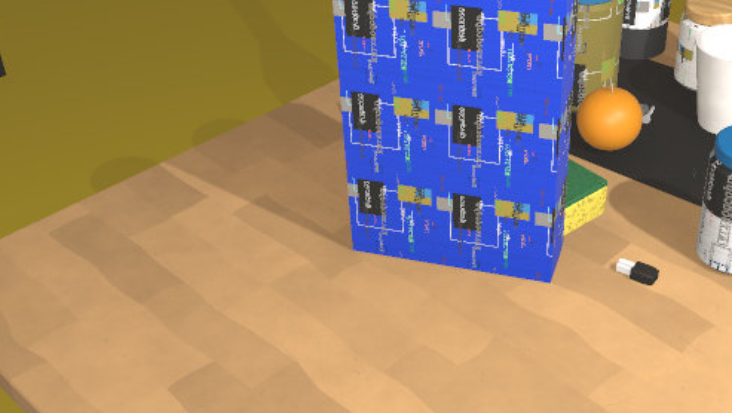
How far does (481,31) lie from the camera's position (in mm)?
866

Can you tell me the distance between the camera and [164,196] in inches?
44.62

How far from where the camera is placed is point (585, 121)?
1.131 meters

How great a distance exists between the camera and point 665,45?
4.411ft

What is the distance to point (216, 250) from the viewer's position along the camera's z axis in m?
1.055

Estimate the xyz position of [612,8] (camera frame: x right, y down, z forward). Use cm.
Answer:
(25.8, -20.8, 115.1)

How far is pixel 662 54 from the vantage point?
132.6 centimetres

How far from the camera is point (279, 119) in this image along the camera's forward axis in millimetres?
1246

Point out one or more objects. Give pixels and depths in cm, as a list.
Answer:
- plug (639,271): 97.5 cm

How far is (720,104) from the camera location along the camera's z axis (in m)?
1.144
